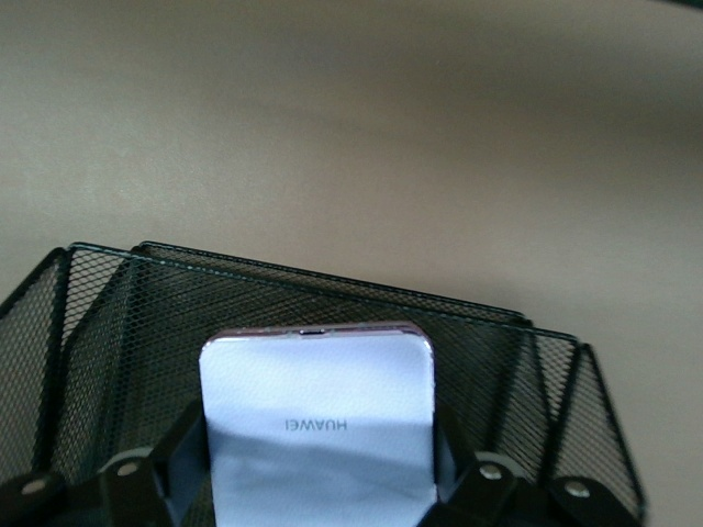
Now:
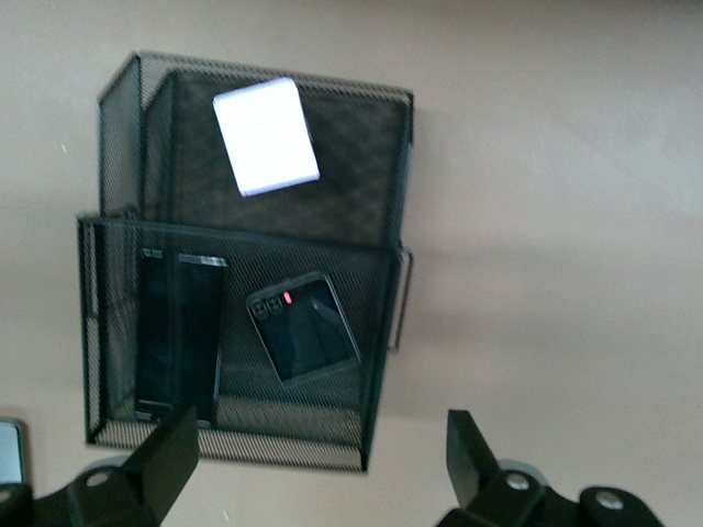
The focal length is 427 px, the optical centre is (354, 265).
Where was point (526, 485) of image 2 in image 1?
on the gripper
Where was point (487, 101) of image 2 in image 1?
[653, 319]
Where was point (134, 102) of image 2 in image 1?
[45, 343]
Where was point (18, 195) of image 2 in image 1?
out of view
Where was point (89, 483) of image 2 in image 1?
on the gripper
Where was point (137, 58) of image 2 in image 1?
[65, 253]
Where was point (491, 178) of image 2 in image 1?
[655, 438]
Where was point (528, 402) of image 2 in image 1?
out of view
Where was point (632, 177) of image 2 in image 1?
out of view
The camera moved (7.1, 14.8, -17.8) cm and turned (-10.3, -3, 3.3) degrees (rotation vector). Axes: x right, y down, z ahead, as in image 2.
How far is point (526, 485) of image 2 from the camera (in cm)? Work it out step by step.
Same point in image 1: it moves with the camera, so can't triangulate
Depth: about 10.2 cm
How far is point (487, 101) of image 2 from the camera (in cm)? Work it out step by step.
Same point in image 1: (653, 319)
Lens distortion: small
Without the rotation = (653, 319) rotated by (10.3, 3, -3.3) degrees = (687, 224)
Shift in x = 687 - 487 = 200 px
Pixels from centre = 687 - 354 = 333 px
Depth = (focal length * move right - pixels from centre * move ahead) / shift = (427 * 7.1 - 333 * (-17.8)) / 200 = (3031.7 - (-5927.4)) / 200 = 8959.1 / 200 = 44.8 cm
